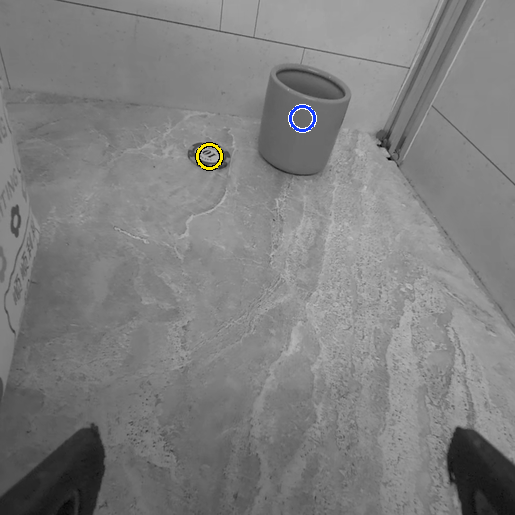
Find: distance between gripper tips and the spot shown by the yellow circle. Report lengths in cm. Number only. 27.9
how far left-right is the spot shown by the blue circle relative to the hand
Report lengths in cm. right by 3.0
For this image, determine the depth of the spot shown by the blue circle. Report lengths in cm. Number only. 30.5
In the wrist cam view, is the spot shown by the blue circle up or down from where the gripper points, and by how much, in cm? up by 4.5
